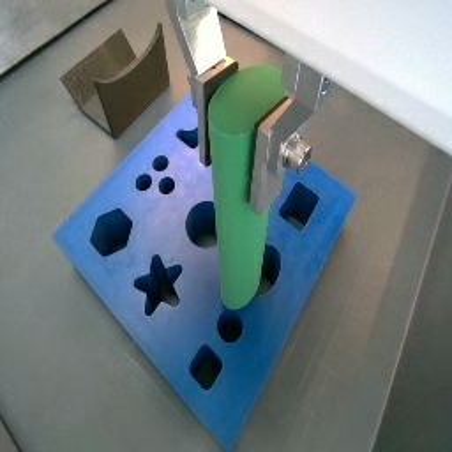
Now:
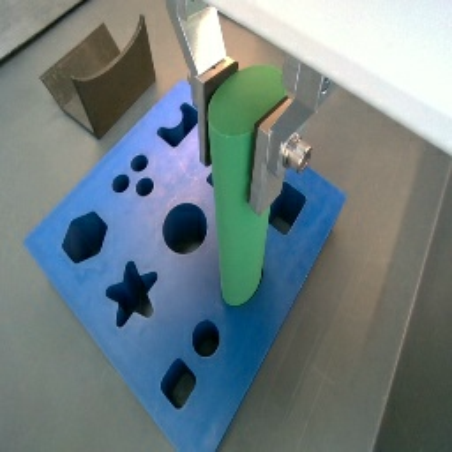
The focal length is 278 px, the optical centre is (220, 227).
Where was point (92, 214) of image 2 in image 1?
[117, 211]
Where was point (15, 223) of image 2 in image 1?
[38, 219]
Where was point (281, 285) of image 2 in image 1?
[298, 277]
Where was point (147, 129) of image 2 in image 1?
[166, 131]
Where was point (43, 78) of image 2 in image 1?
[63, 79]
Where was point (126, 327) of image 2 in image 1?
[154, 315]
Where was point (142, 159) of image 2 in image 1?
[163, 160]
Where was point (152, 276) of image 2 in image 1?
[177, 269]
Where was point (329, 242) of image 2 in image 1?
[339, 239]
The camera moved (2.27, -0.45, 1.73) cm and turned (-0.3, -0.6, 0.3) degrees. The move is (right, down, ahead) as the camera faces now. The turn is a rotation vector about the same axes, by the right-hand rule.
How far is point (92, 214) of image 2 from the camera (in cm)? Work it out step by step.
Same point in image 1: (117, 211)
Lens distortion: small
Corrected for the turn = (117, 211) rotated by (0.3, 0.6, -0.3) degrees = (120, 210)
Shift in x = 120 - 92 = 28 px
Pixels from centre = 120 - 220 = -100 px
Depth = (focal length * move right - pixels from centre * move ahead) / shift = (278 * 2.27 - (-100) * 1.73) / 28 = (631.06 - (-173)) / 28 = 804.06 / 28 = 28.7 cm
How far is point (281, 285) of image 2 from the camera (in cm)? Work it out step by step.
Same point in image 1: (298, 277)
Lens distortion: small, but non-square pixels can throw off triangulation
Depth ~ 24.1 cm
